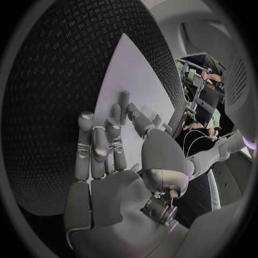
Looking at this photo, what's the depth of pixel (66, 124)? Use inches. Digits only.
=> 3.5
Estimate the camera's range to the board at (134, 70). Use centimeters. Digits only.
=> 11.0
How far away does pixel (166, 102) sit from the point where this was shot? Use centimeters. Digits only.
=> 23.5
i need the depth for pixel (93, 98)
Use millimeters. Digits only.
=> 97
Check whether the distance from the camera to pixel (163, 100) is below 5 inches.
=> Nope
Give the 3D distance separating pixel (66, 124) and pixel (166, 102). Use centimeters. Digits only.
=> 28.9
